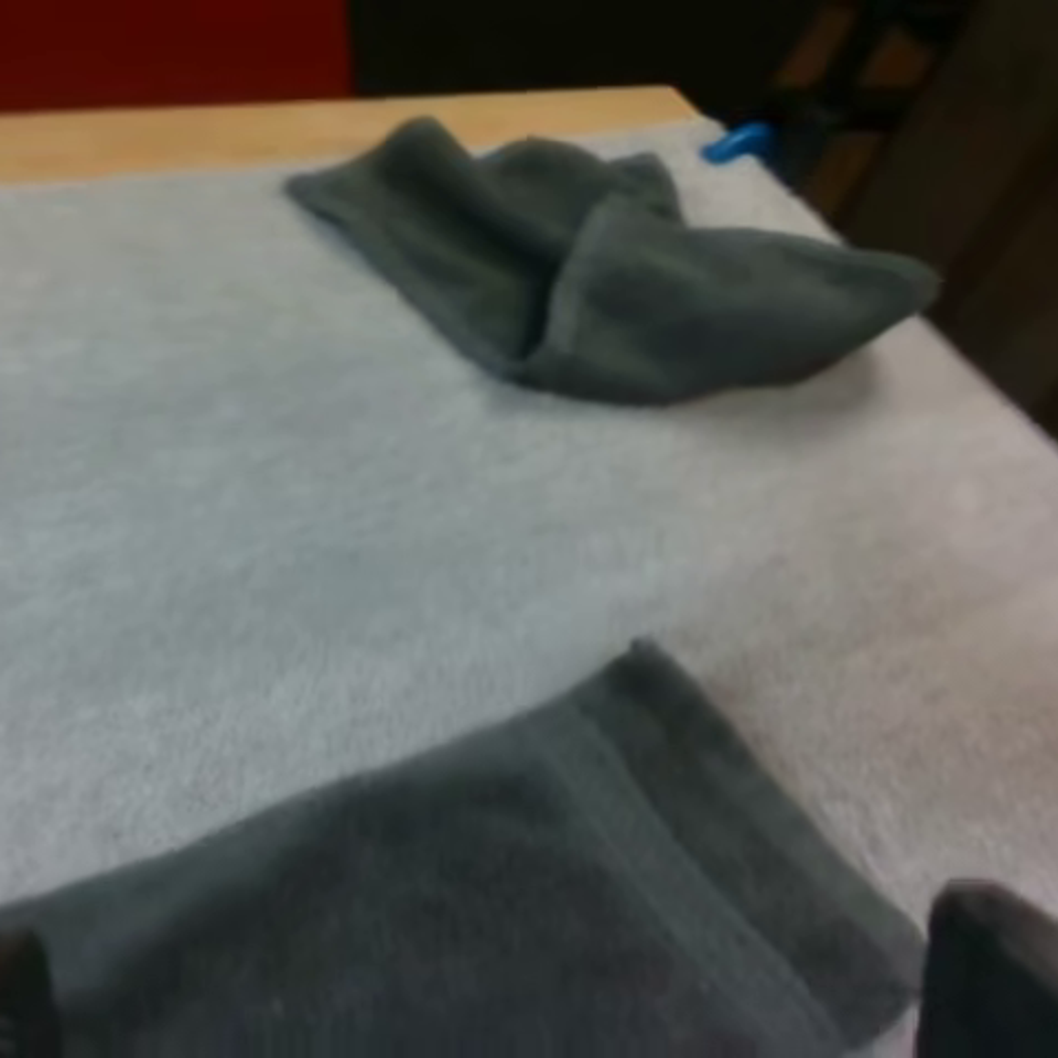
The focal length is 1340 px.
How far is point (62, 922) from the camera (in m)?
0.34
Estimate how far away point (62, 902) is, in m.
0.34
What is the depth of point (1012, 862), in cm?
45.0
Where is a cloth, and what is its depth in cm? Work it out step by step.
Position in the image: (554, 258)
Edges: (342, 232), (896, 321)
Size in the image = √((896 - 342)² + (321 - 232)²) = 561 px
Actual size ≈ 24.2 cm
Depth = focal length · actual size / size in the image = 1340 · 24.2 / 561 = 57.8 cm
